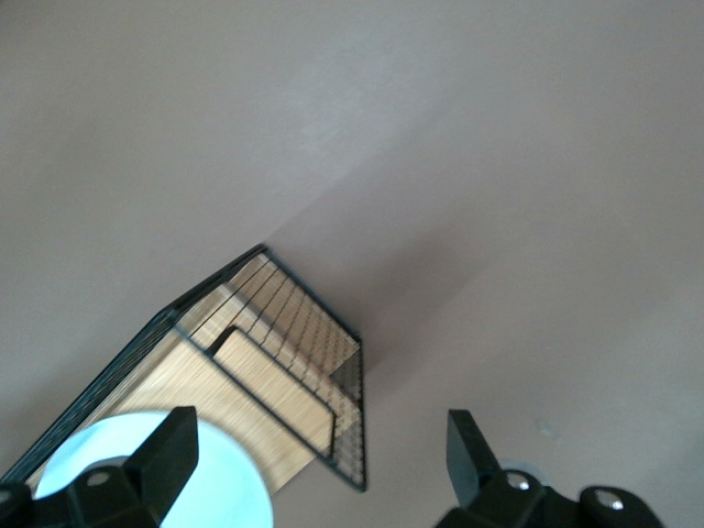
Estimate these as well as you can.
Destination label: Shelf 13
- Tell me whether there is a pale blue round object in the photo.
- Yes, there is a pale blue round object near the bottom left.
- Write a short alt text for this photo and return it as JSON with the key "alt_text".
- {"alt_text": "A black wire basket with a wooden base and a pale blue round object, seen between two dark gripper fingers"}
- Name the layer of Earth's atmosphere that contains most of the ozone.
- The stratosphere
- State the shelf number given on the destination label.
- Shelf 13
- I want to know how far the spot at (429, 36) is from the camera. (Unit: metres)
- 0.420 m
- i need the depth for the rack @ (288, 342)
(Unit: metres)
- 0.327 m
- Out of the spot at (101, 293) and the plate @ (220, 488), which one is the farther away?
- The spot at (101, 293)
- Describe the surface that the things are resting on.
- They are on a plain, smooth grey surface.
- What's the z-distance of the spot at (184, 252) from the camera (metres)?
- 0.467 m
